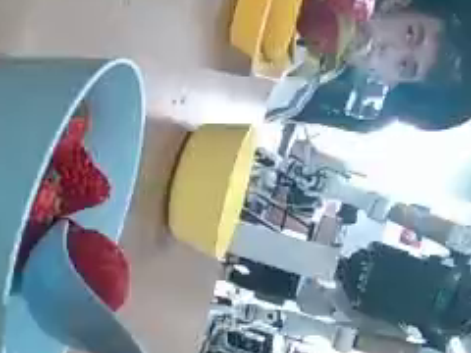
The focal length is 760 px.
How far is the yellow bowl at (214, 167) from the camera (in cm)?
60.9
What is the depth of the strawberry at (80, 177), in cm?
29.7
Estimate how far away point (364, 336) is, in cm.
257.9
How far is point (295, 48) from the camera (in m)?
0.779
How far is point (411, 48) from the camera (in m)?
1.562
